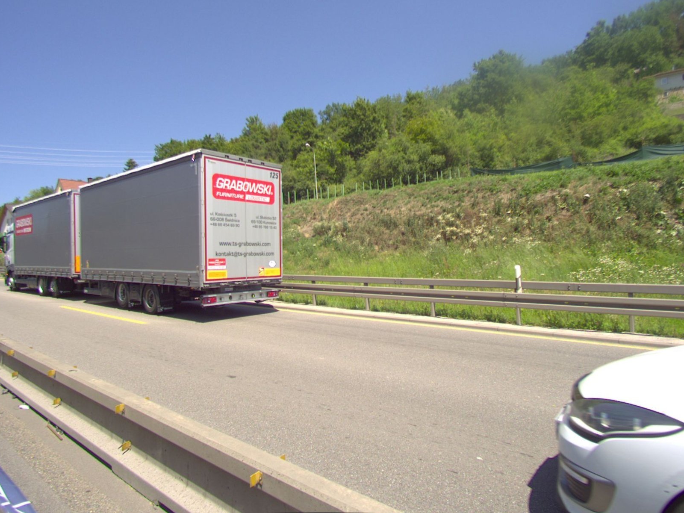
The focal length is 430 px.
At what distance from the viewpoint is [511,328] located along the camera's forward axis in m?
8.44

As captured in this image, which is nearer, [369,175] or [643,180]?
[643,180]

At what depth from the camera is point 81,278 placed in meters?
14.5

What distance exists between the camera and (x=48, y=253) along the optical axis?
16764 millimetres

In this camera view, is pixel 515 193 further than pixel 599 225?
Yes

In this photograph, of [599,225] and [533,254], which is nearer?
[533,254]

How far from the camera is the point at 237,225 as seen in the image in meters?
9.03

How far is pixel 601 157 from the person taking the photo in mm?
41003

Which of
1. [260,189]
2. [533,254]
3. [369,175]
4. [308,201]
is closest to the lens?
[260,189]

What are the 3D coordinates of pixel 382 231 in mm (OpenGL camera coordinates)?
(2420, 1488, -25957)

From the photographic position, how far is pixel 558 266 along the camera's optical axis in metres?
16.7

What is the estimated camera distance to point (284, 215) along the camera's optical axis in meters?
10.2

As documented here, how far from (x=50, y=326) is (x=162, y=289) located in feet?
8.66

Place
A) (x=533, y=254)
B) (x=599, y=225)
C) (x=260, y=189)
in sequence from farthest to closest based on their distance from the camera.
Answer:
(x=599, y=225) > (x=533, y=254) > (x=260, y=189)

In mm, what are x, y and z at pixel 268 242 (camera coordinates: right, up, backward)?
(-1700, 307, -9769)

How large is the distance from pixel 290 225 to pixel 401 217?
16631mm

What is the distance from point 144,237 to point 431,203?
18867 millimetres

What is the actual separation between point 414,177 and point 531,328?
118 feet

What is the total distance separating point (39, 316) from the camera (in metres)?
11.8

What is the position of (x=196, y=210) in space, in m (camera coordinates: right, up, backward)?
(-3.41, 1.05, -9.83)

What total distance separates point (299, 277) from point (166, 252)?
139 inches

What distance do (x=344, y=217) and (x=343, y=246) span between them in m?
2.18

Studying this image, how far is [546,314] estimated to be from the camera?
1061 centimetres
